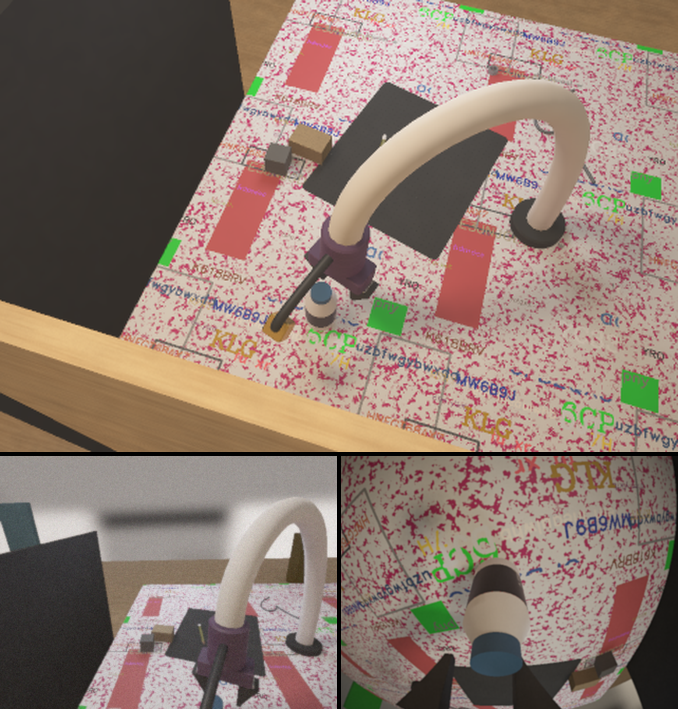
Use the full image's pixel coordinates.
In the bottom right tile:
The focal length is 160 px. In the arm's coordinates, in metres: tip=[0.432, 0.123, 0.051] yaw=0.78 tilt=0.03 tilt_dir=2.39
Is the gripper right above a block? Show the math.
Block: pixel (605, 664)
Going straight down, the gripper lands at: (487, 601)
Gap right in the image ≈ 0.228 m
Gap up in the image ≈ -0.140 m
Image right, in the arm's axes = (cos(yaw), sin(yaw)) = (cos(0.78), sin(0.78)) = (0.711, 0.703)
Image up, in the arm's axes = (-sin(yaw), cos(yaw)) = (-0.703, 0.711)
Move = gap right · image right + gap up · image up = 0.228 · (0.711, 0.703) + (-0.140) · (-0.703, 0.711) = (0.261, 0.061) m
Target = tip + move = (0.432, 0.123) + (0.261, 0.061) = (0.693, 0.184) m
Length of the move = √(0.261² + 0.061²) = 0.268 m
Lined up (within 0.02 m)? 0.268 ≥ 0.02, so no
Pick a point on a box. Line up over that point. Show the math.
Box: pixel (583, 679)
Going straight down, the gripper lands at: (487, 601)
Gap right in the image ≈ 0.204 m
Gap up in the image ≈ -0.198 m
Image right, in the arm's axes = (cos(yaw), sin(yaw)) = (cos(0.78), sin(0.78)) = (0.711, 0.703)
Image up, in the arm's axes = (-sin(yaw), cos(yaw)) = (-0.703, 0.711)
Move = gap right · image right + gap up · image up = 0.204 · (0.711, 0.703) + (-0.198) · (-0.703, 0.711) = (0.284, 0.003) m
Target = tip + move = (0.432, 0.123) + (0.284, 0.003) = (0.716, 0.126) m
Length of the move = √(0.284² + 0.003²) = 0.284 m
Lined up before the move (within 0.02 m)? 0.284 ≥ 0.02, so no
